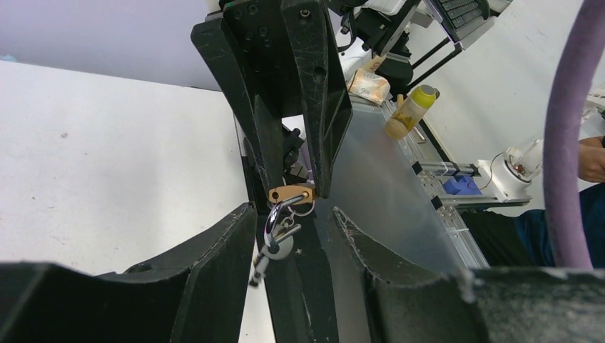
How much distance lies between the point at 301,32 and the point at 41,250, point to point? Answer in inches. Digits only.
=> 18.9
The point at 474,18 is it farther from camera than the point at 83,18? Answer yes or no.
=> Yes
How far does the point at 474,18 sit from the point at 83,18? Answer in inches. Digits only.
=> 34.4
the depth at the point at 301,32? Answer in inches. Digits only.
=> 6.9
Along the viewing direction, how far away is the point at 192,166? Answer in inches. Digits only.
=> 23.9
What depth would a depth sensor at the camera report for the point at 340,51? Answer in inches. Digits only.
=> 20.5
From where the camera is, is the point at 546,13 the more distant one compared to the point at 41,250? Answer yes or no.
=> Yes
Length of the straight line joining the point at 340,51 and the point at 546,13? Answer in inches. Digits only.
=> 85.6
